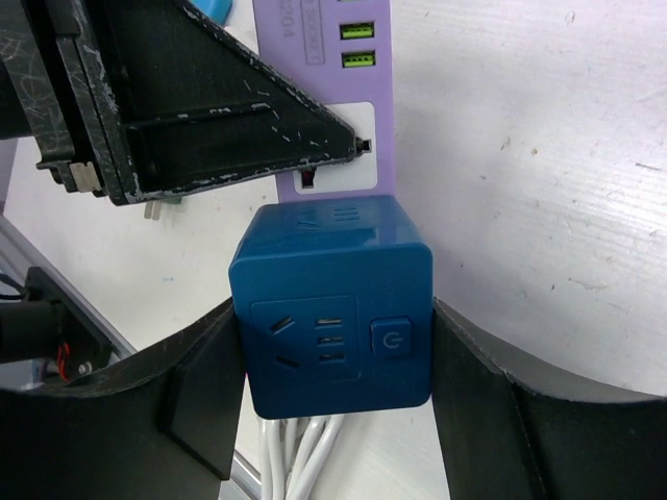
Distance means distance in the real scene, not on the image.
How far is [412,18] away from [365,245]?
19.2 cm

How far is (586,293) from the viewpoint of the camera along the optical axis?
0.624 feet

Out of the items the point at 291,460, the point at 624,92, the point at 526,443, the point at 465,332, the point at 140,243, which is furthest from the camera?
the point at 140,243

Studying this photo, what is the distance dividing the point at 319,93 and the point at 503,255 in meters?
0.124

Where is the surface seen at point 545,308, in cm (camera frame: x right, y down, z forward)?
(10.0, 2.6, 20.0)

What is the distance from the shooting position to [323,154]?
0.502 feet

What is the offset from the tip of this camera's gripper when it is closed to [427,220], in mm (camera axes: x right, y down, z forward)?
(50, -39, 85)

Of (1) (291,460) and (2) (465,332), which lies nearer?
(2) (465,332)

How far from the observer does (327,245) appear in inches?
4.67

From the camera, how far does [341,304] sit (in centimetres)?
12.0

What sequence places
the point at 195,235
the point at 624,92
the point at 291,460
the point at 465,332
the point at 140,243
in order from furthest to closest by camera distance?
the point at 140,243 > the point at 195,235 > the point at 291,460 > the point at 624,92 > the point at 465,332

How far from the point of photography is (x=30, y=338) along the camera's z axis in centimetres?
41.0

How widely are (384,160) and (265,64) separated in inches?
2.22

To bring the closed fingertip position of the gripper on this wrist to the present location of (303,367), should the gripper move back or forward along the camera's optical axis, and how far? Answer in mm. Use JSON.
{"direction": "back", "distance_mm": 22}

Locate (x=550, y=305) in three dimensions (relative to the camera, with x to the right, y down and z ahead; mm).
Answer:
(102, 24, 198)

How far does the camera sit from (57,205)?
49.3 centimetres

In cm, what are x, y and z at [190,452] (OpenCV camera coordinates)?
(-3.3, 4.2, 8.8)

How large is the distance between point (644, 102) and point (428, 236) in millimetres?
116

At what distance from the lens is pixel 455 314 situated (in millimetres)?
123

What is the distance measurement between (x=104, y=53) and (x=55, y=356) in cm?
43.8

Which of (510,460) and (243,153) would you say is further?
(243,153)

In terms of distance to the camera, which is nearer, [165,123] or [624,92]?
[165,123]

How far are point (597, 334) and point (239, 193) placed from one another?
253mm

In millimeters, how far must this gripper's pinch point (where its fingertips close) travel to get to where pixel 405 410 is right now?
121

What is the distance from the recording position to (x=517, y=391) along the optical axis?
6.9 cm

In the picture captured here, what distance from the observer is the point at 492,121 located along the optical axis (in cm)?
21.6

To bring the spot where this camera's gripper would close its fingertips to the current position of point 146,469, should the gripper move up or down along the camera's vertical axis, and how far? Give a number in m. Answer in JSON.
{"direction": "down", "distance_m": 0.019}
